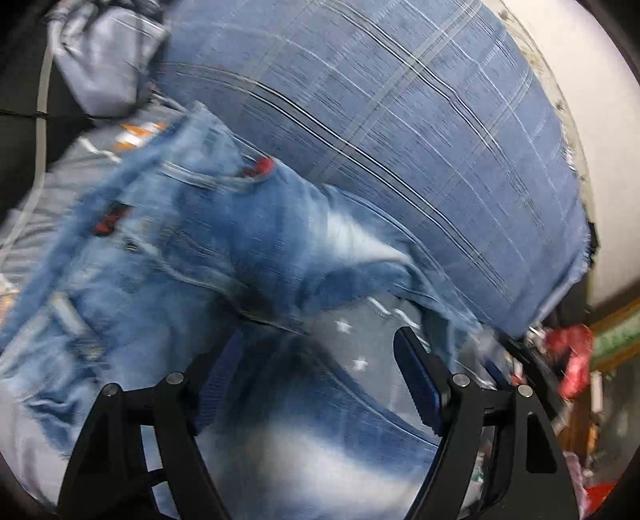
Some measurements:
The extra depth of point x=319, y=79 over point x=286, y=222 is 4 cm.
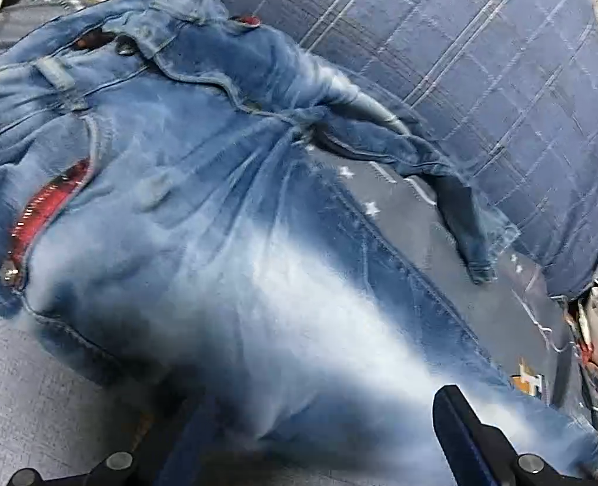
The extra depth of point x=585, y=284 over point x=338, y=66 is 22 cm.
